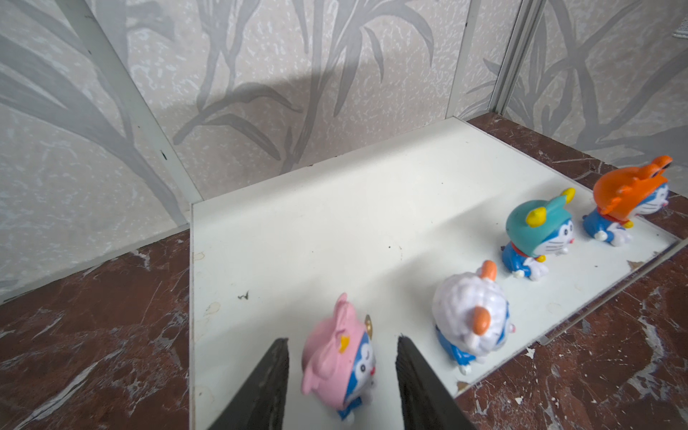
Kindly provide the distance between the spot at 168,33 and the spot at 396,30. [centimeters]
Estimated: 36.3 centimeters.
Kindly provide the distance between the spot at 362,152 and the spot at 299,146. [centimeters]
Estimated: 26.9 centimeters.
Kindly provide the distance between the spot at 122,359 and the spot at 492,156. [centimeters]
Estimated: 46.1 centimeters.
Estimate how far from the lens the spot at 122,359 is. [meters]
About 0.289 meters from the camera.
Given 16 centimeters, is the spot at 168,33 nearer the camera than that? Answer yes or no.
no
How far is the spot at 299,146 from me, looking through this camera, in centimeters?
It's about 48.3 centimeters away.
